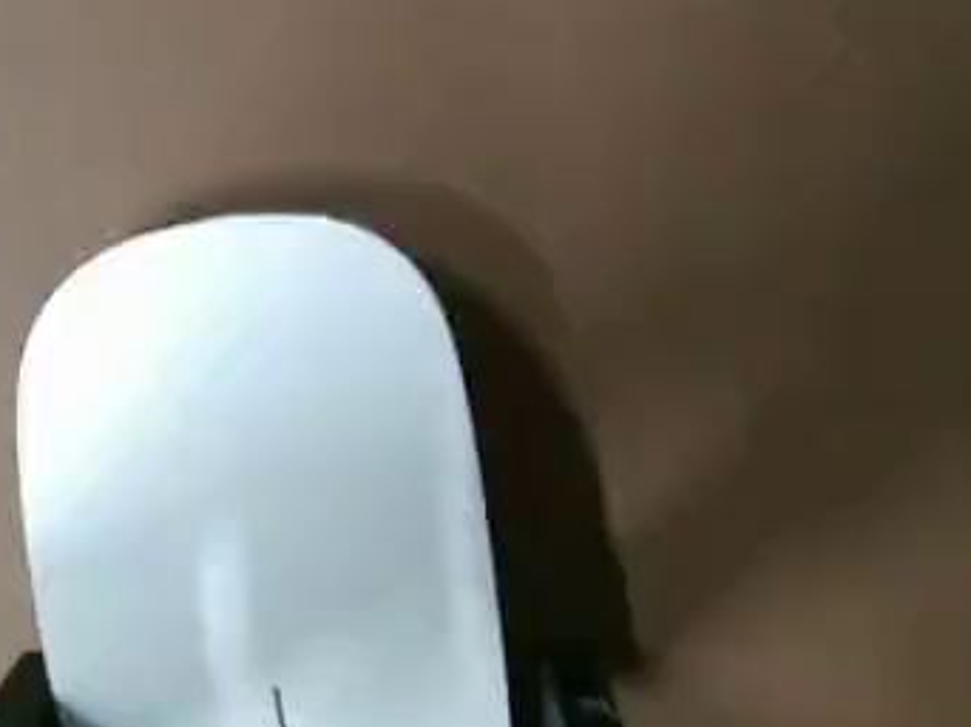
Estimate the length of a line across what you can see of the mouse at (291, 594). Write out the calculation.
Actual size ≈ 5.7 cm
Edges: (40, 630), (492, 566)
Size in the image = √((492 − 40)² + (630 − 566)²) = 457 px
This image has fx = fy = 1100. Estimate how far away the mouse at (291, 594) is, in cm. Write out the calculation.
Distance from the camera = focal length × actual size ÷ size in the image = 1100 × 5.7 ÷ 457 = 13.7 cm
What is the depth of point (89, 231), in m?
0.148
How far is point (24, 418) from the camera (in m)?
0.137
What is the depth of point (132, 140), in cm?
14.6
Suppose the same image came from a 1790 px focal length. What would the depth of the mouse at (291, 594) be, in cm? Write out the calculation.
Distance from the camera = focal length × actual size ÷ size in the image = 1790 × 5.7 ÷ 457 = 22.3 cm
